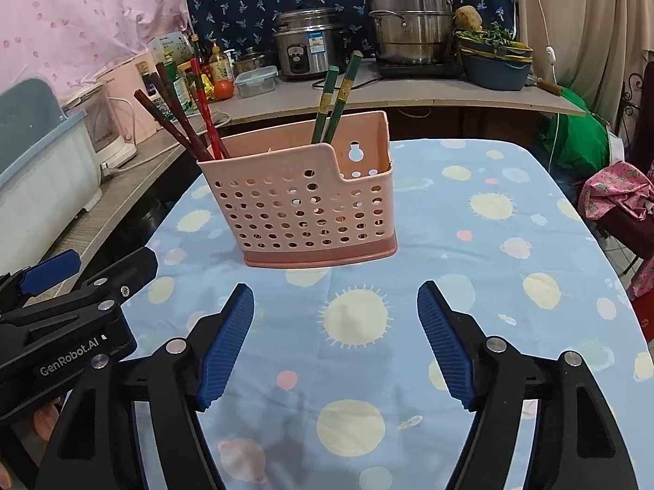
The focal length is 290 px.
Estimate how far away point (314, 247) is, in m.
0.307
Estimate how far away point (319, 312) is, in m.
0.273
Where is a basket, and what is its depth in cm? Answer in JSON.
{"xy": [299, 204], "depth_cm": 27.1}
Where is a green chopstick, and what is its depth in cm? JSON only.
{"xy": [355, 60], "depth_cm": 18.7}
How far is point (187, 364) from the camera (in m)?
0.064
